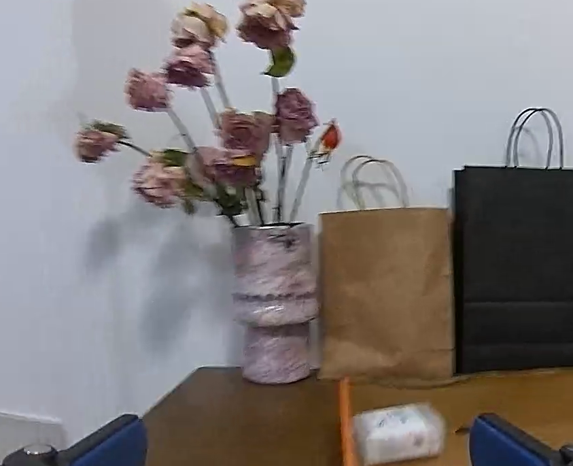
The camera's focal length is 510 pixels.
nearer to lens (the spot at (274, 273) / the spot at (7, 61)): spot at (274, 273)
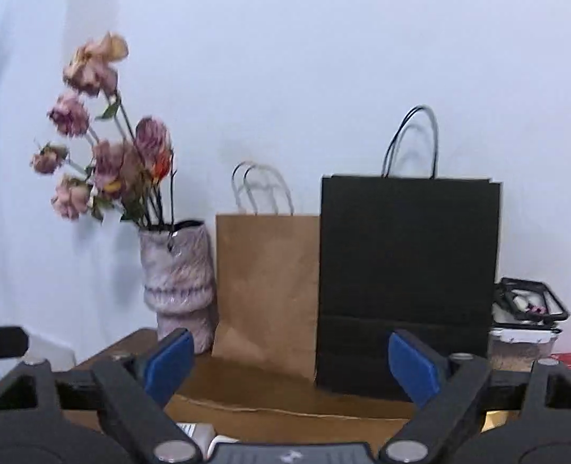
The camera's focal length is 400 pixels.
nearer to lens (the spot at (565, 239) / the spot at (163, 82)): spot at (565, 239)
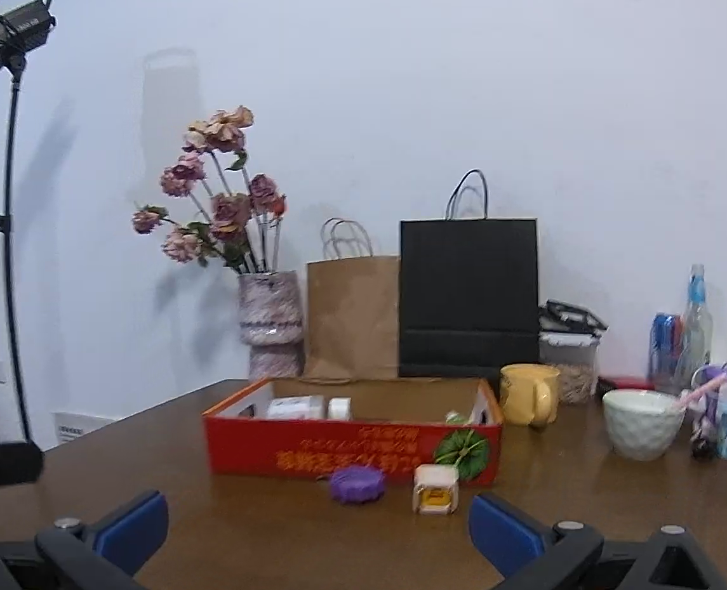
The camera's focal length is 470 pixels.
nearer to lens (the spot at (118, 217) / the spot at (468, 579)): spot at (468, 579)
